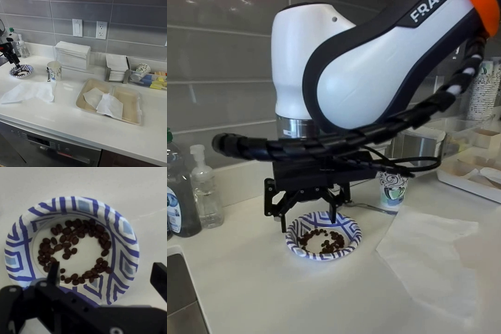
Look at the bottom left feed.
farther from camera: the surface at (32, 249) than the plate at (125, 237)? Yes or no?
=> Yes.
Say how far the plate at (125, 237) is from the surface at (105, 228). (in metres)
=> About 0.029 metres.
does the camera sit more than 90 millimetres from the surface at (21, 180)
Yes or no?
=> Yes.
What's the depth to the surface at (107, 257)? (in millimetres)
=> About 216 millimetres.
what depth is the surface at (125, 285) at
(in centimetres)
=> About 19.5 centimetres.
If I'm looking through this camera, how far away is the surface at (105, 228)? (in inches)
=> About 7.5 inches.
